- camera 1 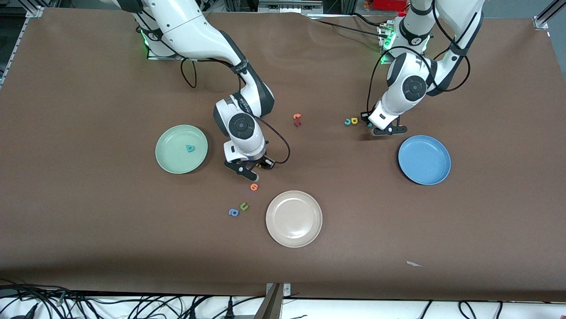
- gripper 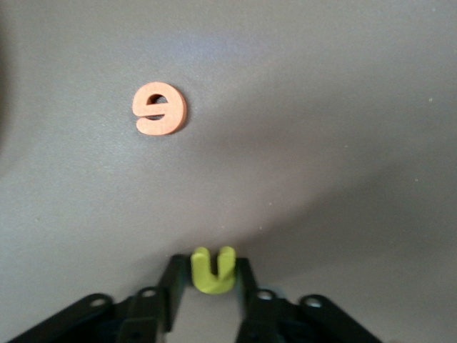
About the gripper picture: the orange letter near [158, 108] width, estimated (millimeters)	27
